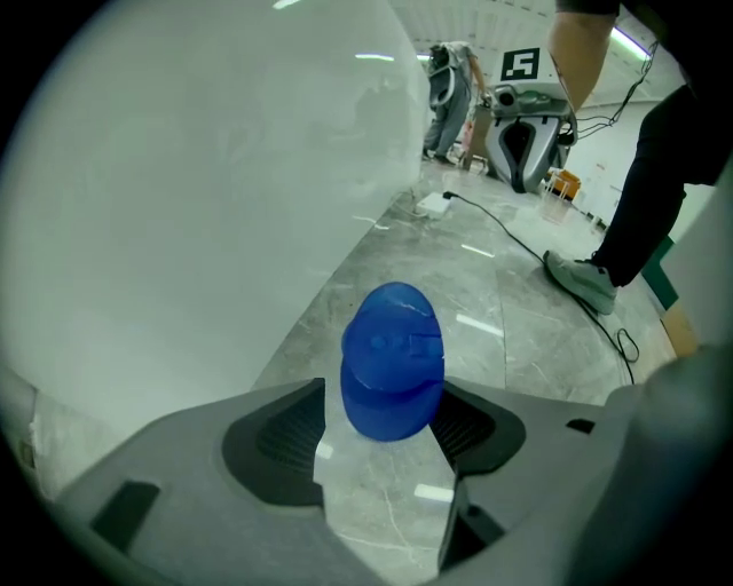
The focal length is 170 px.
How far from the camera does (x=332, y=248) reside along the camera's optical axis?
12.42 inches

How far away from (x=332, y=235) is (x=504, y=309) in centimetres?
36.1

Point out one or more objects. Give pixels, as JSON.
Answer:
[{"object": "blue bottle", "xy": [394, 333]}, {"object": "bathtub", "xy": [172, 206]}]

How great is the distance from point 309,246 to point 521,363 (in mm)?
388

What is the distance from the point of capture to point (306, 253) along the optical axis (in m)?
0.246

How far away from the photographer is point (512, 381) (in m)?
0.201

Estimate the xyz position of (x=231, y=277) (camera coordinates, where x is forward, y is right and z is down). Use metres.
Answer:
(0.142, -0.135, -0.015)

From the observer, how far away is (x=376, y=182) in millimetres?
419

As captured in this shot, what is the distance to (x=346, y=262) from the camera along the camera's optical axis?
1.197ft

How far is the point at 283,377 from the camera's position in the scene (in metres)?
0.202

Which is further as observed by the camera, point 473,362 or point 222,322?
point 473,362

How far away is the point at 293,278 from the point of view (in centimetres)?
23.3

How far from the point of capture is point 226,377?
0.148 meters

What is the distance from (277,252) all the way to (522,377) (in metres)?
0.395

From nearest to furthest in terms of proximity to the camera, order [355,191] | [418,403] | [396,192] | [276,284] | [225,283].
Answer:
[418,403] < [225,283] < [276,284] < [355,191] < [396,192]

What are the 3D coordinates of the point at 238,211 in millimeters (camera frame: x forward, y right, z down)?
(129, -123, -77)

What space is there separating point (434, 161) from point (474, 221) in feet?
6.070

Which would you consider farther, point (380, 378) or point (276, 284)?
point (276, 284)
